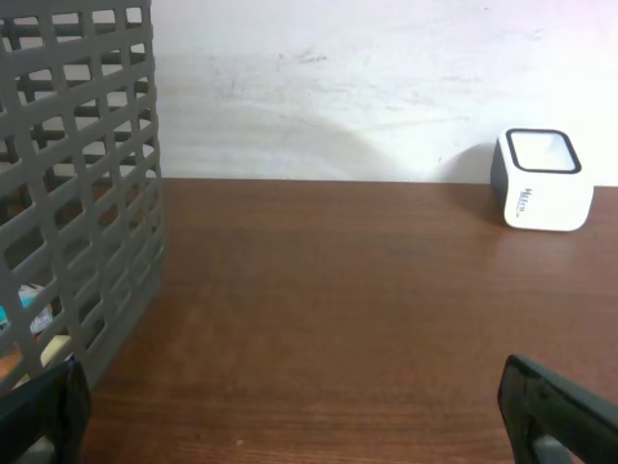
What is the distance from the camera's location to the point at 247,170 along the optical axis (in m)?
0.643

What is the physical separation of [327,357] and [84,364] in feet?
0.572

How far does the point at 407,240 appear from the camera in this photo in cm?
48.4

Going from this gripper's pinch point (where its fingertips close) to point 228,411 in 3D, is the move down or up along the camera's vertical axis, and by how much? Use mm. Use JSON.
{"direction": "down", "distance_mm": 90}

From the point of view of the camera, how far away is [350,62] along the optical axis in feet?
1.829

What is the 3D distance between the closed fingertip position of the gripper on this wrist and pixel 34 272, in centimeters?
17.5

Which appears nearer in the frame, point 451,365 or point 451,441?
point 451,441

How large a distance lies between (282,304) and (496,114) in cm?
41.1

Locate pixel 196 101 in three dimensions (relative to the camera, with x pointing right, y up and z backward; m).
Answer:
(-0.162, 0.188, -0.596)

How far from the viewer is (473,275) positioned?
16.77 inches

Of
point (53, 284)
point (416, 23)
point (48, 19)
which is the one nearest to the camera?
point (48, 19)

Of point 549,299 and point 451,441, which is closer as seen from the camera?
point 451,441

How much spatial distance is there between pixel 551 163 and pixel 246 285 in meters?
0.385

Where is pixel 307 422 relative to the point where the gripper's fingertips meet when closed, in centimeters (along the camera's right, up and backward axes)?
(0.2, -9.3, -18.4)

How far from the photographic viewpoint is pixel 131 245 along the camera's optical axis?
317 millimetres

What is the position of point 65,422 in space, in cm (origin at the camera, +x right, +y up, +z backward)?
(-5.2, -4.1, -8.7)

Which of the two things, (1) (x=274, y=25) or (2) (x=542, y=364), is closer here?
(2) (x=542, y=364)

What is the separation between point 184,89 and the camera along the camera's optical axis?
0.590 meters

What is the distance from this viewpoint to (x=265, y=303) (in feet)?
1.267

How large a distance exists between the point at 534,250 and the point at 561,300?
88 millimetres

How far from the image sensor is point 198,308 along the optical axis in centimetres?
37.9

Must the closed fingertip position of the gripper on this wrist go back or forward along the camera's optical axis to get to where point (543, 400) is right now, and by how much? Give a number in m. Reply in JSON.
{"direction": "back", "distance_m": 0.018}

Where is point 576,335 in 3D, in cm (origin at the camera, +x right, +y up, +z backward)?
(22.3, -8.7, -35.1)

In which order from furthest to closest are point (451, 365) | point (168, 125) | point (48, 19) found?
1. point (168, 125)
2. point (451, 365)
3. point (48, 19)

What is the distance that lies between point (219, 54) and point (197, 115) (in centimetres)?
9.2

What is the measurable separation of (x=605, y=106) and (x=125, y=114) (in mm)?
601

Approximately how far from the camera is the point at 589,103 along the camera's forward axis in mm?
564
